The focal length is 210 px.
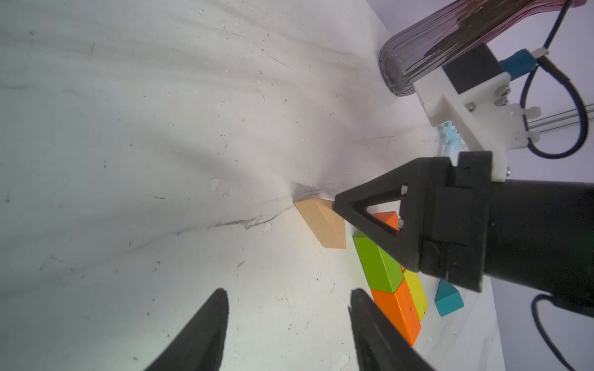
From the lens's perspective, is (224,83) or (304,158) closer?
(224,83)

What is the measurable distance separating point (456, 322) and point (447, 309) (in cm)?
7.0

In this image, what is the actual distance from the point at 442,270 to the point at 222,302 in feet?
0.37

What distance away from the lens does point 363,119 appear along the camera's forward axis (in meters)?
0.31

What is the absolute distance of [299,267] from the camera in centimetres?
19.2

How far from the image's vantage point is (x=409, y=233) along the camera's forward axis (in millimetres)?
130

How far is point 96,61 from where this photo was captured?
0.13 metres

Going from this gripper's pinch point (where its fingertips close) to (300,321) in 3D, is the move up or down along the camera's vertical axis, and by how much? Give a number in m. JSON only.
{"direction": "down", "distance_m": 0.063}

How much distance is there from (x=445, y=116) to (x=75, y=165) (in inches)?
9.65

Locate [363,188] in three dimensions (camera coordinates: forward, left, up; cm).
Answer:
(16.8, -5.8, -0.4)

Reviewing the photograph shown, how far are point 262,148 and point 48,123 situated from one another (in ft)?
0.43

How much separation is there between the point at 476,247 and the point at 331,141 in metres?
0.18

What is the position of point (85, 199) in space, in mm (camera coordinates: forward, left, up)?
(115, 114, -9)

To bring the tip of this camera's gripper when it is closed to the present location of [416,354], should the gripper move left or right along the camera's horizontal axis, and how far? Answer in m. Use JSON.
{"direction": "right", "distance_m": 0.037}

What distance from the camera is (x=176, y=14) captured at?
0.17m

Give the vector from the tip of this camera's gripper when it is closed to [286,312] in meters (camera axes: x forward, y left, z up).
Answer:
(0.081, 0.005, -0.052)

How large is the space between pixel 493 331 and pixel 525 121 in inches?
23.72

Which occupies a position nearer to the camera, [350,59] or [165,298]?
[165,298]

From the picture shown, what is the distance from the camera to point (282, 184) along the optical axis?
0.651 ft

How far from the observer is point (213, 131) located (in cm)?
16.7

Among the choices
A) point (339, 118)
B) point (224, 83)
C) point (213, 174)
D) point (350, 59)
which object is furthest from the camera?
point (350, 59)

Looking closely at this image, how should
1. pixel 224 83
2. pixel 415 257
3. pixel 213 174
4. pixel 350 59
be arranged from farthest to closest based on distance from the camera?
pixel 350 59, pixel 224 83, pixel 213 174, pixel 415 257

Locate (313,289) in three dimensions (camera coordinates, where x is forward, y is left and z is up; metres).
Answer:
(0.197, -0.021, -0.095)

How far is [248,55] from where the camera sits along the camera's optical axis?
0.20 metres

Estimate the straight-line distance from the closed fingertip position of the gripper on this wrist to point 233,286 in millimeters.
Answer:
76

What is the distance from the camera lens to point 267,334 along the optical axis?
16.3cm

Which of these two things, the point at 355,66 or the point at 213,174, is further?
the point at 355,66
